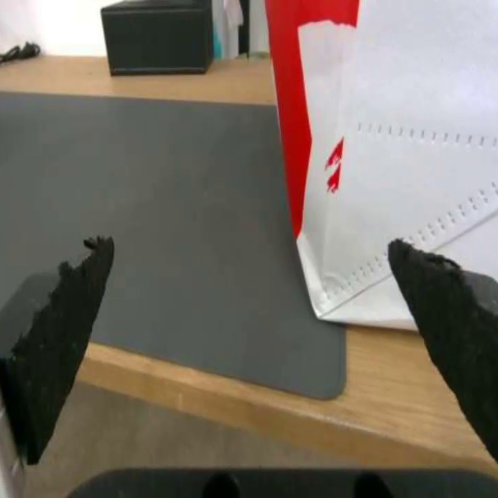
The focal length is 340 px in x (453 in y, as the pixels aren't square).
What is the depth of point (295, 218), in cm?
23.9
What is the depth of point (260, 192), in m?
0.348
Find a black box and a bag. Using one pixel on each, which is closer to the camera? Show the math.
Black box: pixel (154, 37), depth ≈ 65.9 cm
Bag: pixel (417, 104), depth ≈ 16.3 cm
Comparison: 16.3 < 65.9
Closer: bag
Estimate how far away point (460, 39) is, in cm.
14.7
